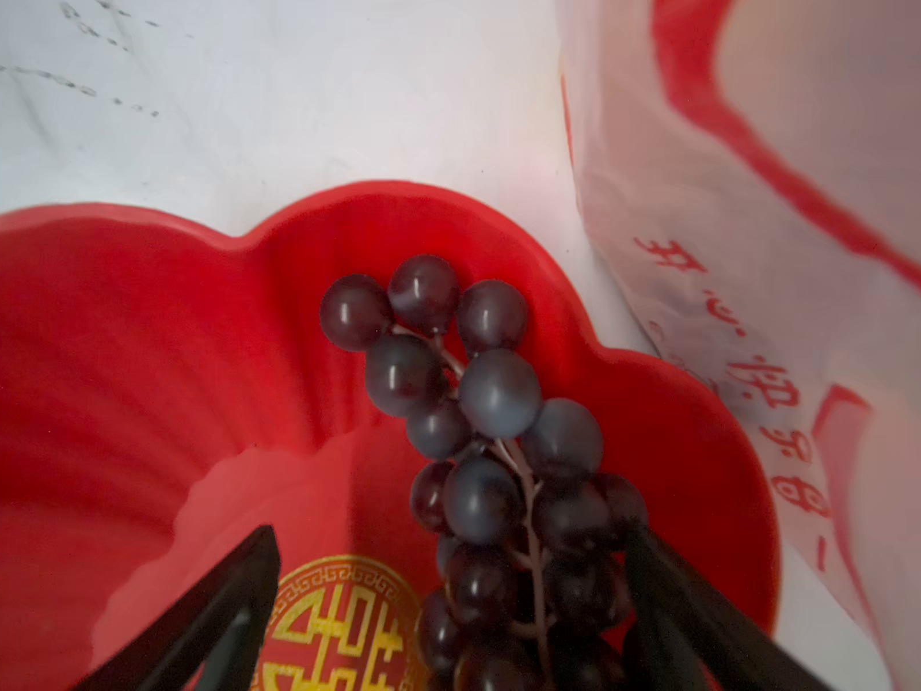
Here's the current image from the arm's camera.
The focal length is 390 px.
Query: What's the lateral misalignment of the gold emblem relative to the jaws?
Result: 1.4 in to the left, roughly.
